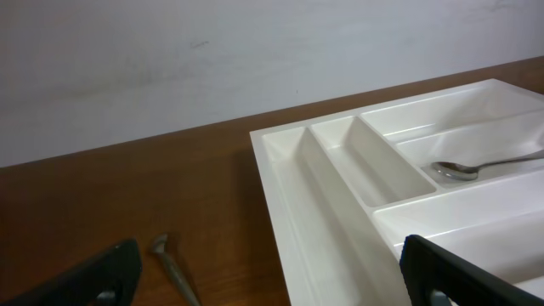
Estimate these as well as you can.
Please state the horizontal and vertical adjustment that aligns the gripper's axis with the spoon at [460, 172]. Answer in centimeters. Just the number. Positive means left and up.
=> -24.2, -10.5
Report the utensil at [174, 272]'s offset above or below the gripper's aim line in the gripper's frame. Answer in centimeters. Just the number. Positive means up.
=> -16.8
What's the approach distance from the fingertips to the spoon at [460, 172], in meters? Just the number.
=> 0.236
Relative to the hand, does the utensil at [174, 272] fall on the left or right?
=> left
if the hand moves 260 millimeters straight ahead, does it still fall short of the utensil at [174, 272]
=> no
